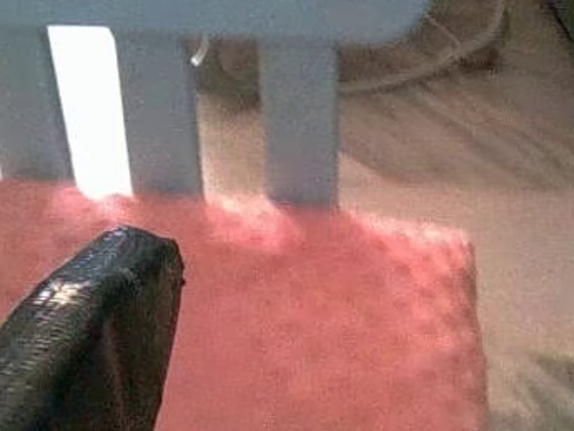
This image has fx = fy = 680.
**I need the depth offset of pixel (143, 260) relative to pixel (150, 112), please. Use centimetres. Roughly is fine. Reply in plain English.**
Something like -34 centimetres.

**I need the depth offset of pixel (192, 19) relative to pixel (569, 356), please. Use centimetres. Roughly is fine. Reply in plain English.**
Something like -36 centimetres.

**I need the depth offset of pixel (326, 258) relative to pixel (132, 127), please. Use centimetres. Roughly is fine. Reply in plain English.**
Something like -7 centimetres.

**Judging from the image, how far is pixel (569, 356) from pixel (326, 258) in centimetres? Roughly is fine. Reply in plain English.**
Somewhere around 51 centimetres.

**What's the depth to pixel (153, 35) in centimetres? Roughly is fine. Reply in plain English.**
Pixel (153, 35) sits about 41 centimetres away.

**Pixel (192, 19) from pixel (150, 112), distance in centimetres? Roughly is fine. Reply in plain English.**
Around 7 centimetres, point to point.

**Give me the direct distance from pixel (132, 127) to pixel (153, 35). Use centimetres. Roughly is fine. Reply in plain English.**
That's roughly 6 centimetres.

